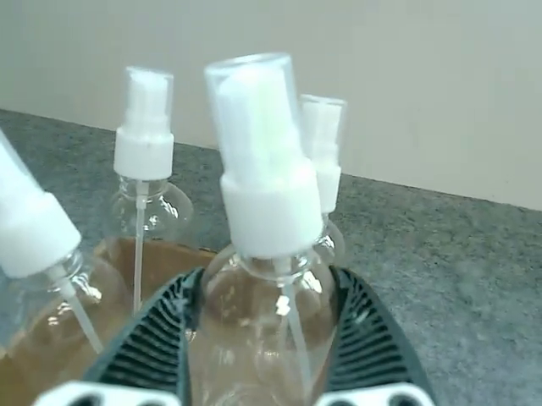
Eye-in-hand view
<question>What is the distance between the camera and the point at [237, 278]? Answer in a sentence.</question>
<answer>The depth of the point at [237, 278] is 4.0 in.</answer>
<question>20 in — is the point at [406, 125] closer than that to the camera?</question>
<answer>Yes</answer>
<question>Checking: how far is the point at [141, 29] from my camera right now? Answer in a sentence.</question>
<answer>Looking through the camera, the point at [141, 29] is about 14.1 in away.</answer>
<question>Say the depth of the point at [186, 278]. Answer in a sentence.</question>
<answer>The z-distance from the camera to the point at [186, 278] is 4.5 in.</answer>
<question>Of the point at [438, 370] and the point at [31, 219], which is a longer way from the camera? Answer in a sentence.</question>
<answer>Of the two, the point at [438, 370] and the point at [31, 219], the farther is the point at [438, 370].</answer>
<question>From this vantage point, how far off is the point at [155, 269]? Answer in a sentence.</question>
<answer>Seen from the camera, the point at [155, 269] lies at a depth of 9.2 in.</answer>
